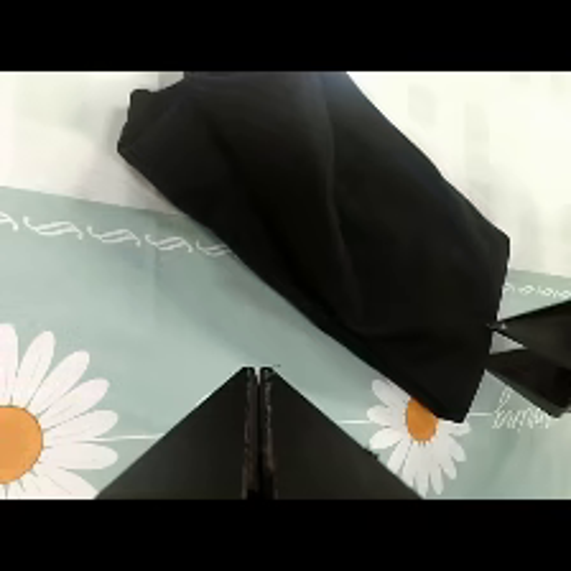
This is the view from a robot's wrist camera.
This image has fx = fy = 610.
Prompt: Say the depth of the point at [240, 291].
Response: around 0.40m

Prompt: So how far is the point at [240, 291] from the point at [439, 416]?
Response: around 0.21m

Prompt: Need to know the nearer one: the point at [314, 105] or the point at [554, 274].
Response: the point at [314, 105]

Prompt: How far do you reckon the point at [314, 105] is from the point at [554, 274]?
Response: around 0.34m

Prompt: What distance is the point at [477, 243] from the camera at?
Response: around 0.53m

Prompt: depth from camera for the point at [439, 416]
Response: around 0.50m

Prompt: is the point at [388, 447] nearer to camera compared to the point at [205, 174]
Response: no

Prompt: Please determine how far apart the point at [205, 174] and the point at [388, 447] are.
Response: around 0.24m

